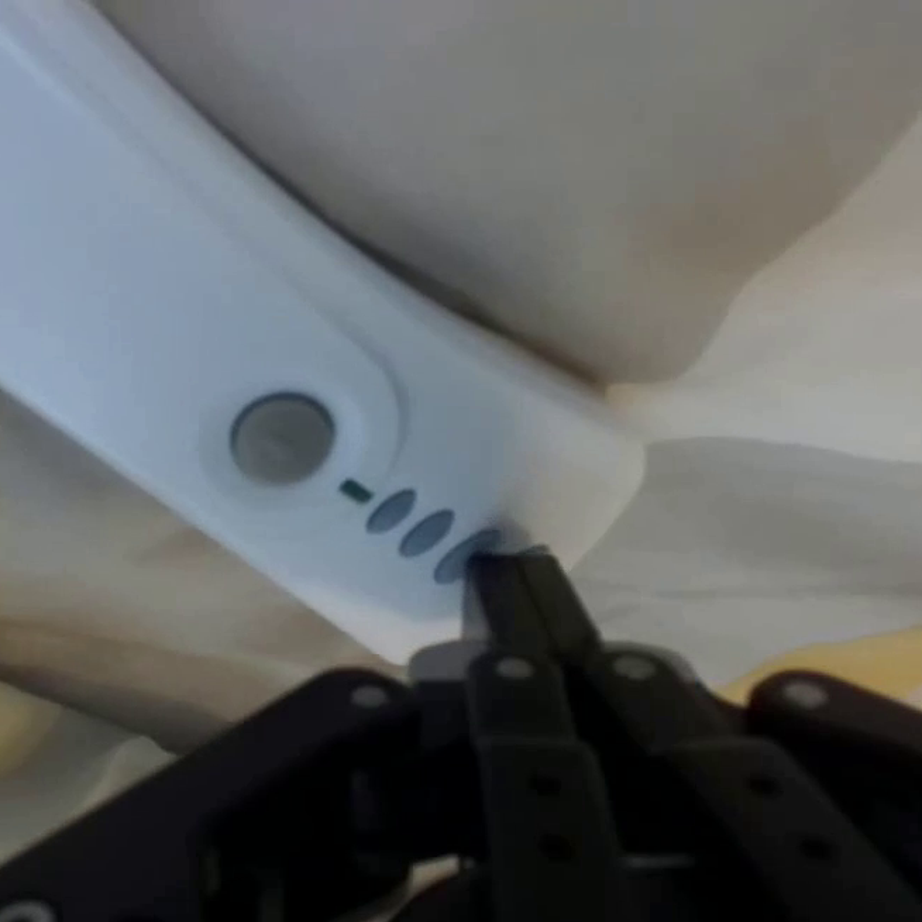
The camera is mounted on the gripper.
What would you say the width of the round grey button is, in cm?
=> 1.5
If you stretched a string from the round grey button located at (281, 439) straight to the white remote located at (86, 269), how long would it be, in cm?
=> 3.5
